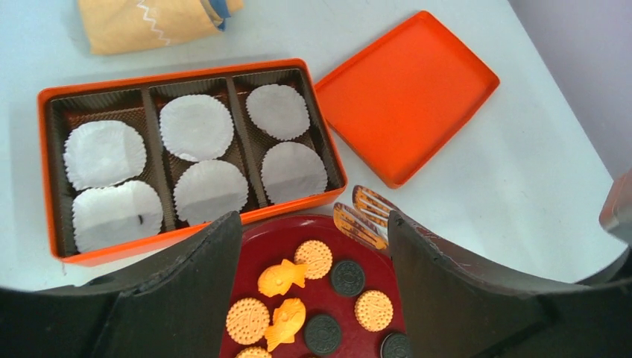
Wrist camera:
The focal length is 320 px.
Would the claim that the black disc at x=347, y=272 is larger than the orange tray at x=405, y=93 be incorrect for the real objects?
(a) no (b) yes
(b) yes
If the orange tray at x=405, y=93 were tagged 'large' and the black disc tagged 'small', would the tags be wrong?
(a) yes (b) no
(b) no
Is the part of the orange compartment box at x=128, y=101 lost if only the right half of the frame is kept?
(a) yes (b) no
(a) yes
